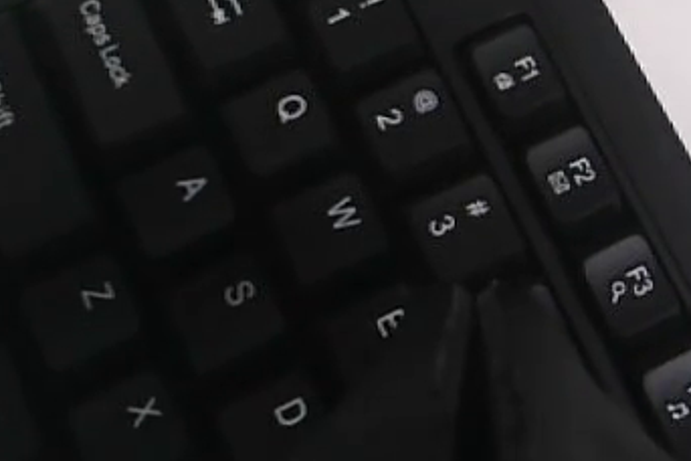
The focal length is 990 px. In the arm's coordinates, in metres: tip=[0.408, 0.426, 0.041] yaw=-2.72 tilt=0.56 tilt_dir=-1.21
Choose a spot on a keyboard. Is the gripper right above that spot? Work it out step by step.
Keyboard: pixel (178, 213)
Where the gripper would land: (450, 387)
Error right in the picture: about -0.044 m
Error up in the picture: about 0.027 m
Picture right, in the arm's axes = (cos(yaw), sin(yaw)) = (cos(-2.72), sin(-2.72)) = (-0.912, -0.409)
Picture up, in the arm's axes = (-sin(yaw), cos(yaw)) = (0.409, -0.912)
Move = error right * picture right + error up * picture up = -0.044 * (-0.912, -0.409) + 0.027 * (0.409, -0.912) = (0.051, -0.007) m
New position = tip + move = (0.408, 0.426) + (0.051, -0.007) = (0.459, 0.419) m
Length of the move = sqrt(0.051^2 + (-0.007)^2) = 0.051 m
Lined up (within 0.02 m)? 0.051 >= 0.02, so no
